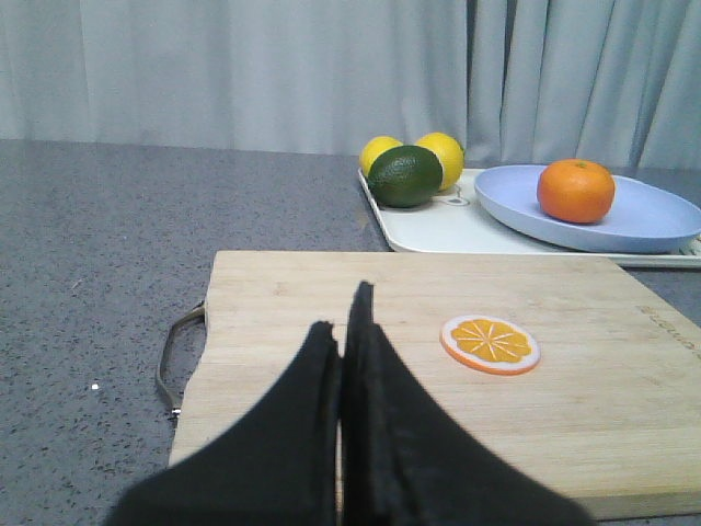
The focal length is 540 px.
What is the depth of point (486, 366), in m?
0.30
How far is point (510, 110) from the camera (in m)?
0.79
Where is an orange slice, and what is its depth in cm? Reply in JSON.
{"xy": [493, 345], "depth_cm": 31.7}
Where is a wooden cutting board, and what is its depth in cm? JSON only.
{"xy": [599, 422], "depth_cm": 26.7}
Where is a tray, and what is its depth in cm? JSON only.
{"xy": [424, 229], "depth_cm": 52.7}
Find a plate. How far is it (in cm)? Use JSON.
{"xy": [651, 219], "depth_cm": 57.8}
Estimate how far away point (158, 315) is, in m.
0.35
